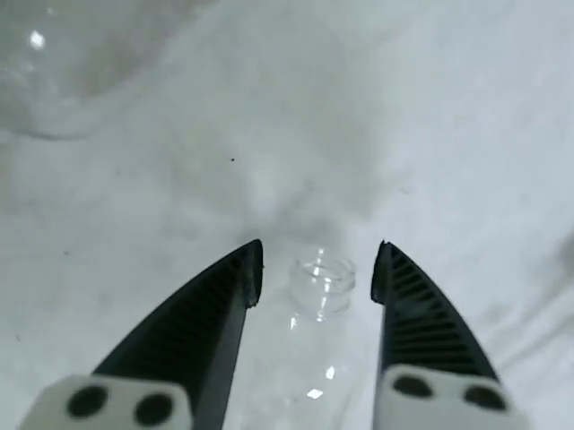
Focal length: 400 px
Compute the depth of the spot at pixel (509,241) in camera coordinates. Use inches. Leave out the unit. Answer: 6.2
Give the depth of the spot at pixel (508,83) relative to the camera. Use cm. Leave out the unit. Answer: 13.5
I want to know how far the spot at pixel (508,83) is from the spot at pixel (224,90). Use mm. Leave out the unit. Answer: 94
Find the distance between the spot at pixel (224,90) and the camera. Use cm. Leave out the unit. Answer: 13.2
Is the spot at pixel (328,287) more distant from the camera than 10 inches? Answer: nope
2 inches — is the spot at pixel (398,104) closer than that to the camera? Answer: nope
